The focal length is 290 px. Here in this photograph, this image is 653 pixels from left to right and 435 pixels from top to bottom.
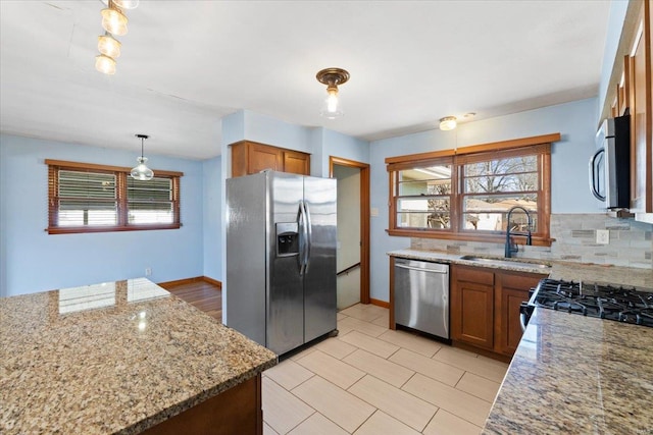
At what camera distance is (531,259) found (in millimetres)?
2791

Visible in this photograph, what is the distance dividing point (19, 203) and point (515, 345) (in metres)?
6.03

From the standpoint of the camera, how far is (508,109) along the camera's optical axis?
2.85 m

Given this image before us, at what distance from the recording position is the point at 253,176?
2609 millimetres

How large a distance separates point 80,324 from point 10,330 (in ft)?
0.72

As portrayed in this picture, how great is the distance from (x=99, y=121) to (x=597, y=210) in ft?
16.8

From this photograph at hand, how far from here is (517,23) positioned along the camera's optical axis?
160 cm

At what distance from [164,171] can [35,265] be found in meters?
2.18

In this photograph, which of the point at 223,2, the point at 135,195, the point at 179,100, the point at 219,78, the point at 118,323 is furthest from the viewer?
the point at 135,195

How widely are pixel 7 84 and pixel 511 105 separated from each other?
4.33 meters

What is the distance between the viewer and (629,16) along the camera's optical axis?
108 centimetres

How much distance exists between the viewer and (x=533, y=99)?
2596 millimetres

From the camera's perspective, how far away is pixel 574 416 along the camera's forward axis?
636 mm

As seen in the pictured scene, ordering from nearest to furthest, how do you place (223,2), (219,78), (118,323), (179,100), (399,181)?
(118,323) < (223,2) < (219,78) < (179,100) < (399,181)

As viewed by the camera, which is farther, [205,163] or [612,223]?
[205,163]

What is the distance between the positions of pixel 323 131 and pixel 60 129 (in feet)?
10.6

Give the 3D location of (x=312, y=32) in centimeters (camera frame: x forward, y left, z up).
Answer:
(165, 8, 107)

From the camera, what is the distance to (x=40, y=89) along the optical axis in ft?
7.84

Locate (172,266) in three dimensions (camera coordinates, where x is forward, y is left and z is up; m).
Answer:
(5.23, 2.79, -0.89)

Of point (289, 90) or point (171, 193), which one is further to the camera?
point (171, 193)

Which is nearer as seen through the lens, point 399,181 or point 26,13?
point 26,13

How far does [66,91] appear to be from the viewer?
2439mm

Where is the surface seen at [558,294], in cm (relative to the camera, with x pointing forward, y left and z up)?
(154, -125, -42)
